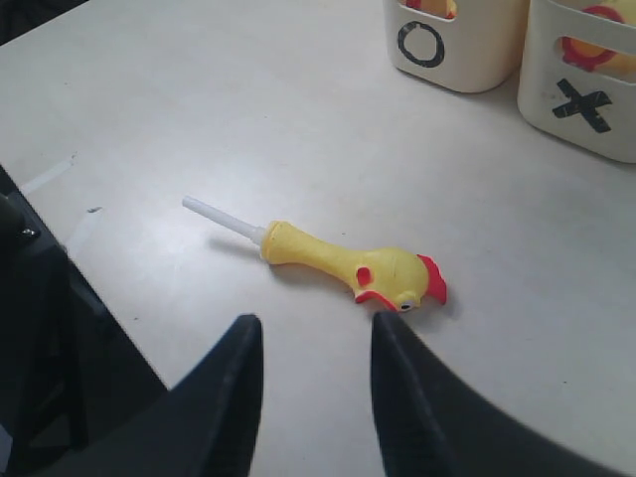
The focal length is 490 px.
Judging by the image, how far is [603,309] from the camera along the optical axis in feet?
1.273

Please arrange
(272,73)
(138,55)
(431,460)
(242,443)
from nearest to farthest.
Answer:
(431,460), (242,443), (272,73), (138,55)

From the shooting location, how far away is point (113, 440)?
0.068 metres

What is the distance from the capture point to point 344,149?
54.5 cm

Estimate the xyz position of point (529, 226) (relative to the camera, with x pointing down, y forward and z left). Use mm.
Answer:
(8, 447, -193)

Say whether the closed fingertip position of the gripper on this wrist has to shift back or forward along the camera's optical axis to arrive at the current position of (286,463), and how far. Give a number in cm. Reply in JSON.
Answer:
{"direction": "forward", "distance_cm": 23.5}

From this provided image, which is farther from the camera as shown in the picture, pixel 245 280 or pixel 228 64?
pixel 228 64

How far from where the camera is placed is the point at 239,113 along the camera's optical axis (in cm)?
61.1

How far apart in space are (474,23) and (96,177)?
45.0 cm

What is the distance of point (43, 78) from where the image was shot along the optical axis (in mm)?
732

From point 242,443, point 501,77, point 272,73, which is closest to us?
point 242,443

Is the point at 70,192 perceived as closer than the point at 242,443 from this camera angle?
No

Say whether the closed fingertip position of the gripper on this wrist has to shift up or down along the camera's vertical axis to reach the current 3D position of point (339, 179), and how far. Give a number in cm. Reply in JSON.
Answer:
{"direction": "up", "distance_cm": 7.2}

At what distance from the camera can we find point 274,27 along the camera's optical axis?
724 millimetres

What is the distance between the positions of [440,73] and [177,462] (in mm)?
570

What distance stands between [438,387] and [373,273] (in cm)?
32.6

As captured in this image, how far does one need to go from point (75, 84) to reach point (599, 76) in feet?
2.153

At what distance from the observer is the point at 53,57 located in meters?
0.765

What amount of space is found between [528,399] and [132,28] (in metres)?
0.754

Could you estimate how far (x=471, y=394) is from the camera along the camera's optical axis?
0.082 metres

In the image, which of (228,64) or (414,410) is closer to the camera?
(414,410)

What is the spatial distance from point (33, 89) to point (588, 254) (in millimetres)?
740

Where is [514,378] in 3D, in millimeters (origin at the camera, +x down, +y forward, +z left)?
(119, 367, -147)

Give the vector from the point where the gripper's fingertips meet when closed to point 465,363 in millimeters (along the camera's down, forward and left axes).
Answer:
(80, 259, -115)

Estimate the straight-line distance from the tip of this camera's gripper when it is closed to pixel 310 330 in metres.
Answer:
0.302

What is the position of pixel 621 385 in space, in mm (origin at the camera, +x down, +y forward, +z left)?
(120, 353, -218)

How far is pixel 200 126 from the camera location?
0.607 m
